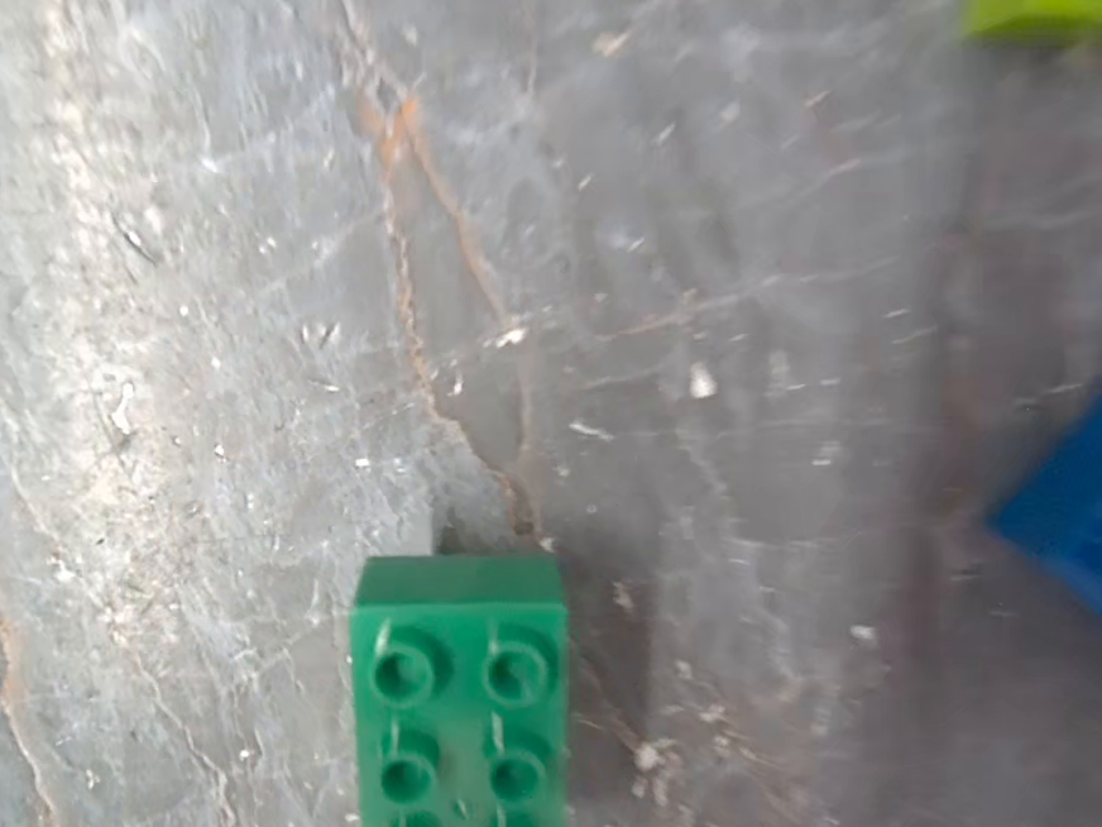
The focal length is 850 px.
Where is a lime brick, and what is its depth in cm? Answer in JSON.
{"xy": [459, 624], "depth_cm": 12.2}
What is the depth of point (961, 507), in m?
0.157
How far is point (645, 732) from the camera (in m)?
0.170
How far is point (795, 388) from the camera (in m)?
0.151
